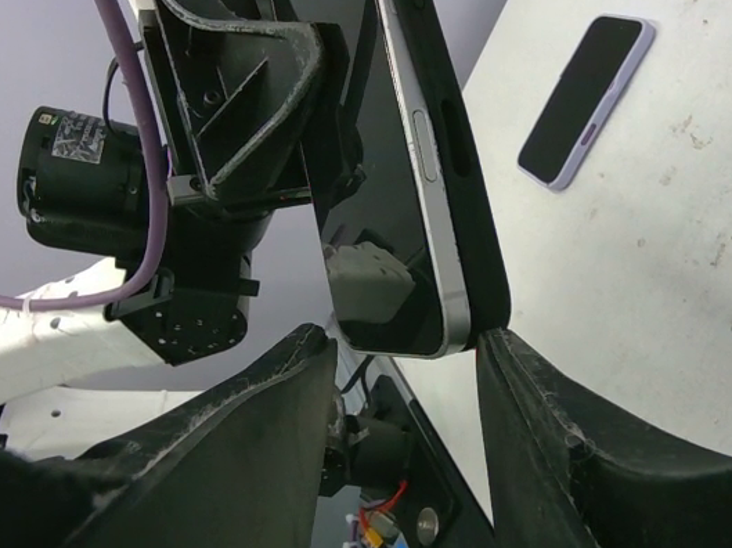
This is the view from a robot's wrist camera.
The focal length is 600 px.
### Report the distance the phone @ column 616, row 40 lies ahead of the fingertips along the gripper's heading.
37.4 centimeters.

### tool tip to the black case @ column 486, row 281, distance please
2.5 centimeters.

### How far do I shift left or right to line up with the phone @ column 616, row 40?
17.0 centimeters right.

